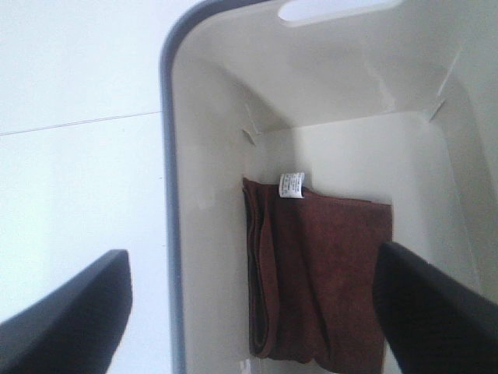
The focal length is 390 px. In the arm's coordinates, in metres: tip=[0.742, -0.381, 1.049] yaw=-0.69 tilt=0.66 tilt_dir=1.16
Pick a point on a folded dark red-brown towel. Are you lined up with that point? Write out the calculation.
Folded dark red-brown towel: at (319, 273)
Where the gripper would land if it went straight down: (299, 278)
Gap right in the image ≈ 0.019 m
Gap up in the image ≈ 0.005 m
Image right, in the arm's axes = (cos(yaw), sin(yaw)) = (cos(-0.69), sin(-0.69)) = (0.771, -0.637)
Image up, in the arm's axes = (-sin(yaw), cos(yaw)) = (0.637, 0.771)
Move = gap right · image right + gap up · image up = 0.019 · (0.771, -0.637) + 0.005 · (0.637, 0.771) = (0.018, -0.008) m
Target = tip + move = (0.742, -0.381) + (0.018, -0.008) = (0.760, -0.389) m
Length of the move = √(0.018² + (-0.008)²) = 0.01970 m
Lined up (within 0.02 m)? 0.01970 < 0.02, so yes
